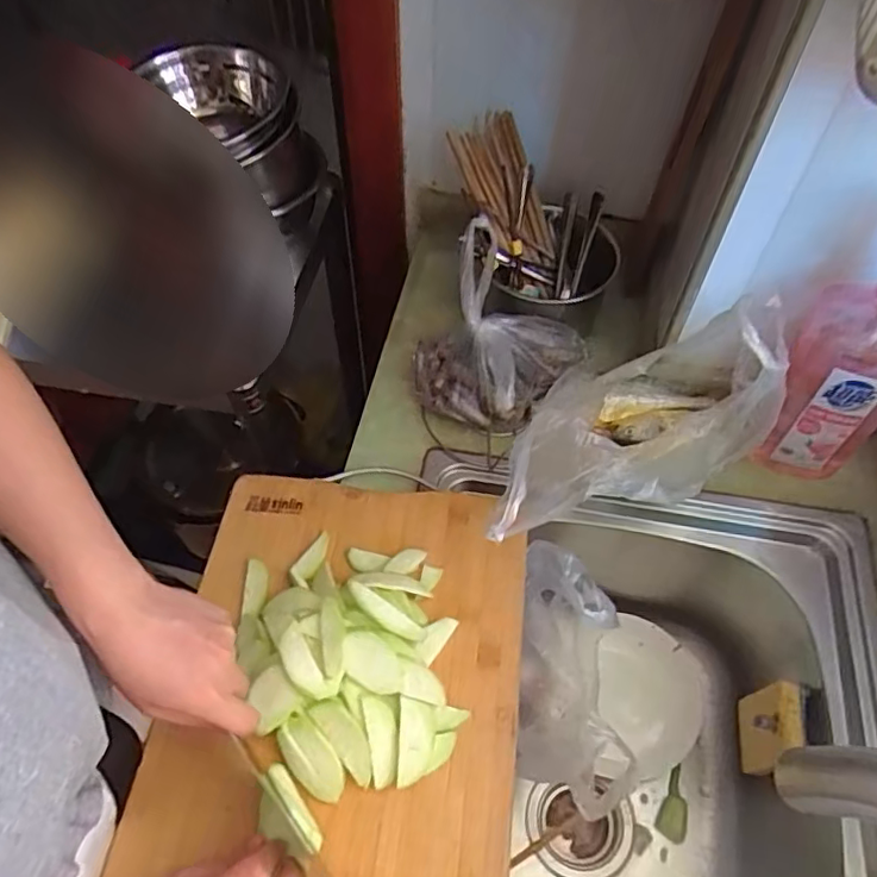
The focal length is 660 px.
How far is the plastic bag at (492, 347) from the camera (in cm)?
67.0
